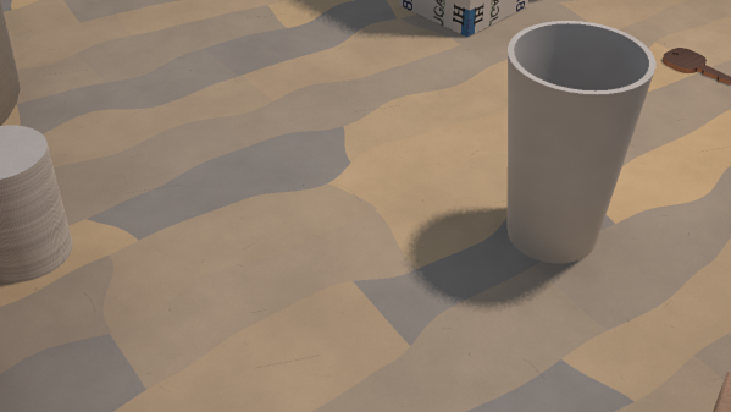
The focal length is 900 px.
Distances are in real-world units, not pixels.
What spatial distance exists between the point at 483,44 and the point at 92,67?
27.7 centimetres

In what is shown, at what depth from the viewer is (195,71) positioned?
2.032 feet

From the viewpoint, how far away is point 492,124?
0.570 metres

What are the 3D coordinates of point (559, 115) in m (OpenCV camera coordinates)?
(0.088, -0.041, 0.404)

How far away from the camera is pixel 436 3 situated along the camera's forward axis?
0.665 m

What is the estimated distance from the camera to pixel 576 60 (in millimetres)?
453

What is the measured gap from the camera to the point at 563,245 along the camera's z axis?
460 mm

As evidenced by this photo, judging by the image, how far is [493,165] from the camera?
0.536 meters

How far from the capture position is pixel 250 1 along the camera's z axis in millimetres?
702

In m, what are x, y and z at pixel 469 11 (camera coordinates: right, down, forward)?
(0.075, -0.141, 0.644)

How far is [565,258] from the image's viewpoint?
46.7 cm

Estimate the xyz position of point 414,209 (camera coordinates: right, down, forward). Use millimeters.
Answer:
(27, 2, 504)

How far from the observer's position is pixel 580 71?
17.94 inches
